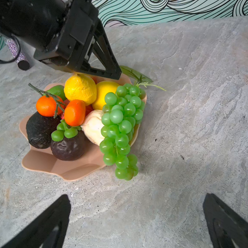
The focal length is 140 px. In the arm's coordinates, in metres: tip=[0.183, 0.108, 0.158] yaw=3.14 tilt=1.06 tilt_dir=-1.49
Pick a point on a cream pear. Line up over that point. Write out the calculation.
Cream pear: pixel (93, 126)
Going straight down, the gripper lands at: (150, 212)
Offset right in the image ≈ -0.086 m
Offset up in the image ≈ 0.118 m
Image right, in the arm's axes = (cos(yaw), sin(yaw)) = (cos(3.14), sin(3.14)) = (-1.000, 0.002)
Image up, in the arm's axes = (-sin(yaw), cos(yaw)) = (-0.002, -1.000)
Move = offset right × image right + offset up × image up = -0.086 × (-1.000, 0.002) + 0.118 × (-0.002, -1.000) = (0.086, -0.118) m
Target = tip + move = (0.183, 0.108) + (0.086, -0.118) = (0.269, -0.010) m
Distance to move = √(0.086² + (-0.118)²) = 0.146 m
Lined up to begin with (within 0.02 m)? 0.146 ≥ 0.02, so no
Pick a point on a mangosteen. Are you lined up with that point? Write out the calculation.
Mangosteen: pixel (68, 146)
Going straight down, the gripper lands at: (150, 212)
Offset right in the image ≈ -0.127 m
Offset up in the image ≈ 0.088 m
Image right, in the arm's axes = (cos(yaw), sin(yaw)) = (cos(3.14), sin(3.14)) = (-1.000, 0.002)
Image up, in the arm's axes = (-sin(yaw), cos(yaw)) = (-0.002, -1.000)
Move = offset right × image right + offset up × image up = -0.127 × (-1.000, 0.002) + 0.088 × (-0.002, -1.000) = (0.127, -0.088) m
Target = tip + move = (0.183, 0.108) + (0.127, -0.088) = (0.310, 0.020) m
Distance to move = √(0.127² + (-0.088)²) = 0.155 m
Lined up (within 0.02 m)? 0.155 ≥ 0.02, so no
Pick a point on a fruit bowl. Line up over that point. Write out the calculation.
Fruit bowl: pixel (70, 171)
Going straight down, the gripper lands at: (150, 212)
Offset right in the image ≈ -0.124 m
Offset up in the image ≈ 0.054 m
Image right, in the arm's axes = (cos(yaw), sin(yaw)) = (cos(3.14), sin(3.14)) = (-1.000, 0.002)
Image up, in the arm's axes = (-sin(yaw), cos(yaw)) = (-0.002, -1.000)
Move = offset right × image right + offset up × image up = -0.124 × (-1.000, 0.002) + 0.054 × (-0.002, -1.000) = (0.124, -0.054) m
Target = tip + move = (0.183, 0.108) + (0.124, -0.054) = (0.307, 0.054) m
Distance to move = √(0.124² + (-0.054)²) = 0.135 m
Lined up to begin with (within 0.02 m)? 0.135 ≥ 0.02, so no
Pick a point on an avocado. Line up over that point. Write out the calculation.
Avocado: pixel (38, 130)
Going straight down, the gripper lands at: (150, 212)
Offset right in the image ≈ -0.179 m
Offset up in the image ≈ 0.114 m
Image right, in the arm's axes = (cos(yaw), sin(yaw)) = (cos(3.14), sin(3.14)) = (-1.000, 0.002)
Image up, in the arm's axes = (-sin(yaw), cos(yaw)) = (-0.002, -1.000)
Move = offset right × image right + offset up × image up = -0.179 × (-1.000, 0.002) + 0.114 × (-0.002, -1.000) = (0.179, -0.114) m
Target = tip + move = (0.183, 0.108) + (0.179, -0.114) = (0.362, -0.006) m
Distance to move = √(0.179² + (-0.114)²) = 0.212 m
Lined up to begin with (within 0.02 m)? 0.212 ≥ 0.02, so no
